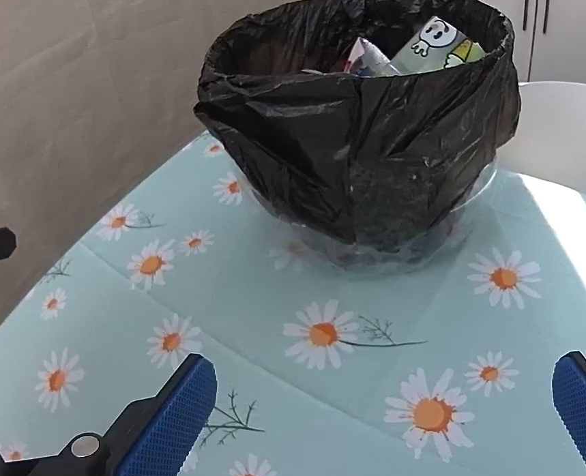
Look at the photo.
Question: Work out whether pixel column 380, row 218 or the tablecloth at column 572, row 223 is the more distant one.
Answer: The tablecloth at column 572, row 223.

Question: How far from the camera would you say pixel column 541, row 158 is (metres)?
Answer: About 0.447 m.

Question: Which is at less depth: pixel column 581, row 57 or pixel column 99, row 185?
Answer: Pixel column 99, row 185.

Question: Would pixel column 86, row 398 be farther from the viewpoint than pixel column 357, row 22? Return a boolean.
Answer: False

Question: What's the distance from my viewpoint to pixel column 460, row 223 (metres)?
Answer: About 0.370 m.

